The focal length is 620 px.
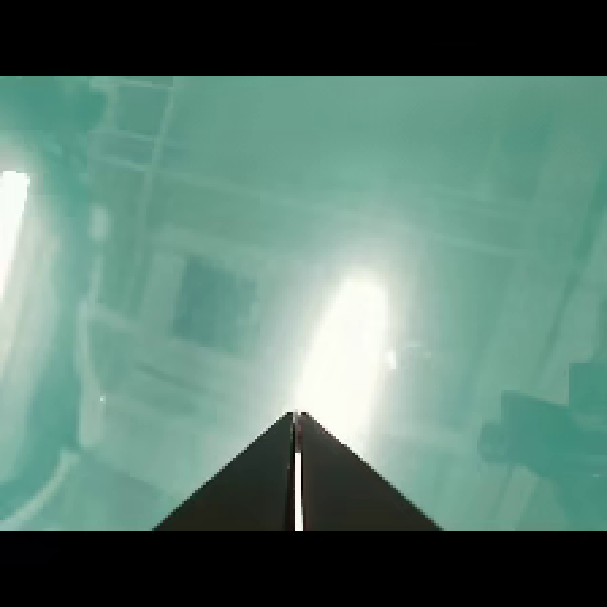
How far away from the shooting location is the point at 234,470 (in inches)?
5.08

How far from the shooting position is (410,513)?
112mm

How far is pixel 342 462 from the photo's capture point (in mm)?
134

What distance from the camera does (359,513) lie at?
0.110m

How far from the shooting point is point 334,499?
0.119 meters
